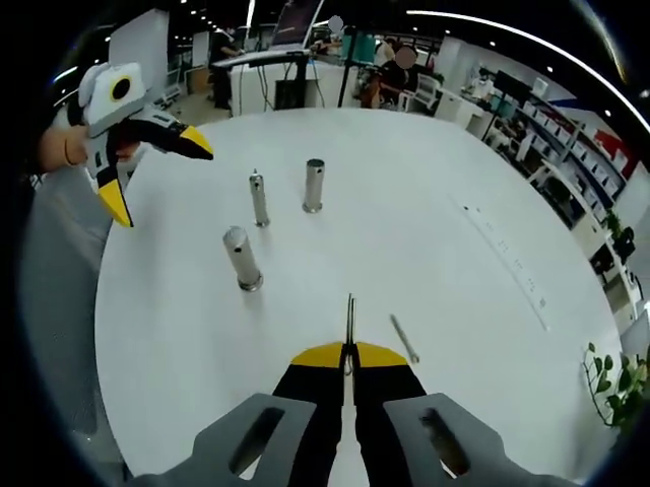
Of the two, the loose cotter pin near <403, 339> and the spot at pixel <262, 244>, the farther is the spot at pixel <262, 244>.
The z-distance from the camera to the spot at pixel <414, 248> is 10.0 in.
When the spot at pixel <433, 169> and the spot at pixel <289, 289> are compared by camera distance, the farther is the spot at pixel <433, 169>.
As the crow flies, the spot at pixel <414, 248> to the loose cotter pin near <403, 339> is 4.6 in.
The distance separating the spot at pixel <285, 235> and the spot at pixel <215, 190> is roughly 5.5 in.
